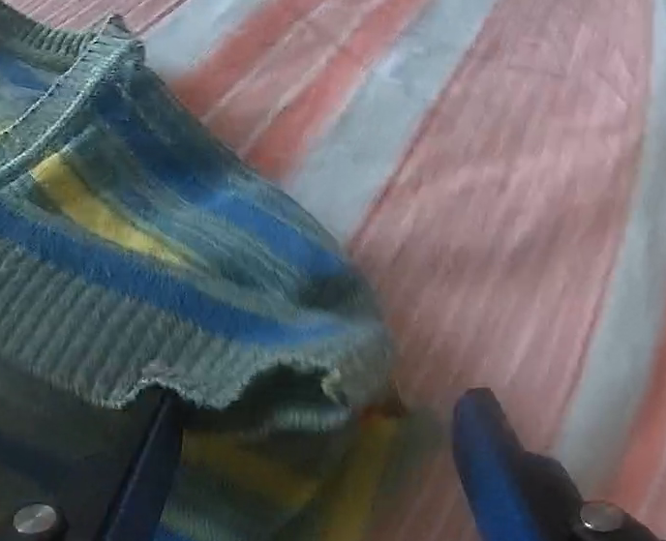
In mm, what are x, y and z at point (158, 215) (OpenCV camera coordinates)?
(-47, -15, 153)

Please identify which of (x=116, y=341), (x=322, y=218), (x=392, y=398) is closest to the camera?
(x=116, y=341)

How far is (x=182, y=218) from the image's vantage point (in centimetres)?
15.4

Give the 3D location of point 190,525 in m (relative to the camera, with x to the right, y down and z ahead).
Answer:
(-0.030, 0.055, 0.117)

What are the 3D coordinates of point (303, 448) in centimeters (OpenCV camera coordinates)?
(-0.6, 4.0, 12.9)

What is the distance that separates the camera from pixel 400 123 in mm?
205

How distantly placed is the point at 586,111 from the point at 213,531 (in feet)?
0.724

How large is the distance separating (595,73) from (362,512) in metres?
0.230

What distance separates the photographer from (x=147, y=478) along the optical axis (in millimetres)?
82

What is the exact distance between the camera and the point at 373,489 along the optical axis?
132mm

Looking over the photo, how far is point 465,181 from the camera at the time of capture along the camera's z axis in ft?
0.653

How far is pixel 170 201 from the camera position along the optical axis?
15.7 cm

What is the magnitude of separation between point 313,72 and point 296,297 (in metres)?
0.098

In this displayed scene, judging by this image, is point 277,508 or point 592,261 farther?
point 592,261

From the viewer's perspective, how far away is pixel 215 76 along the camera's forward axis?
0.195 meters

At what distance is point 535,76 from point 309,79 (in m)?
0.106

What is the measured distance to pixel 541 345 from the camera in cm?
17.4

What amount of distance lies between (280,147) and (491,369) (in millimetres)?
95

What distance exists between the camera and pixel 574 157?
0.720 feet

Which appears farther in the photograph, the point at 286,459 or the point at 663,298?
the point at 663,298

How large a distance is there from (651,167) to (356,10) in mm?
145

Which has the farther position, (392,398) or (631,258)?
(631,258)

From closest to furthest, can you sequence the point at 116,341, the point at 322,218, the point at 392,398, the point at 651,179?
the point at 116,341 < the point at 392,398 < the point at 322,218 < the point at 651,179
